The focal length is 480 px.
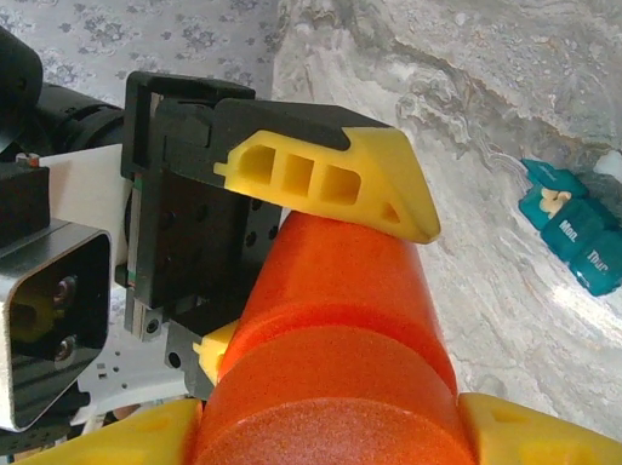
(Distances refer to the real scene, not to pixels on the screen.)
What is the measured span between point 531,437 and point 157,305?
131 mm

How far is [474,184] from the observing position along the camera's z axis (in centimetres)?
40.7

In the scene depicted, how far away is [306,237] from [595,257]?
0.25 meters

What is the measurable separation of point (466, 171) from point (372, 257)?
1.082ft

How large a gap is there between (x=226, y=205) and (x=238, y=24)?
637mm

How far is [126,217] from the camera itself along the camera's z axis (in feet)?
0.54

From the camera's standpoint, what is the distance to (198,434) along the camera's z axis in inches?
3.07

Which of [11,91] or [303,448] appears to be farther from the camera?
[11,91]

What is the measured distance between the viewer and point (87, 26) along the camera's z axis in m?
0.64

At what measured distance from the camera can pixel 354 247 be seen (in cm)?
11.8

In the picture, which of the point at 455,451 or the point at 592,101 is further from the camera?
the point at 592,101

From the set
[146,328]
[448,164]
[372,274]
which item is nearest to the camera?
[372,274]

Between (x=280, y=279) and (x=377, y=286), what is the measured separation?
0.02 meters

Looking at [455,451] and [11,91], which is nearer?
[455,451]

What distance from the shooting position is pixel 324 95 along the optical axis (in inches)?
23.73

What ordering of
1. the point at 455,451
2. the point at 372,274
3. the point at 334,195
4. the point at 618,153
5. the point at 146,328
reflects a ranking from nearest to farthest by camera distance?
the point at 455,451 < the point at 372,274 < the point at 334,195 < the point at 146,328 < the point at 618,153

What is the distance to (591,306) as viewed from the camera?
1.074 feet

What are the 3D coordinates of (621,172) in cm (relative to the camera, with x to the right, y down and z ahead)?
(20.0, -3.9, 29.9)

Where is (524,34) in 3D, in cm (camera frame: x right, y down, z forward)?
(15.8, -14.7, 34.8)

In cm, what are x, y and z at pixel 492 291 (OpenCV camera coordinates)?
(15.7, 5.1, 40.3)

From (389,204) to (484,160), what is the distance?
296 millimetres

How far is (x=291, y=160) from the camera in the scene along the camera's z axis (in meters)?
0.13

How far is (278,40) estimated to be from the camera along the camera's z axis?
694 millimetres
